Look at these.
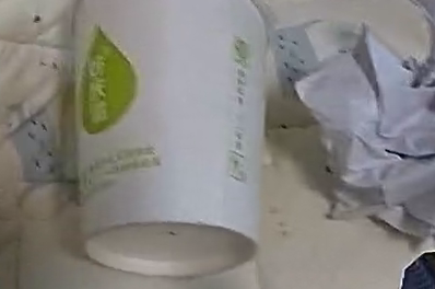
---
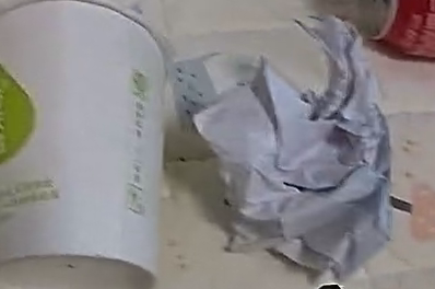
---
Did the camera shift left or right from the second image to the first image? left
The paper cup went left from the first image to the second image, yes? yes
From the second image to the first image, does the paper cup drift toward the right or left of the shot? right
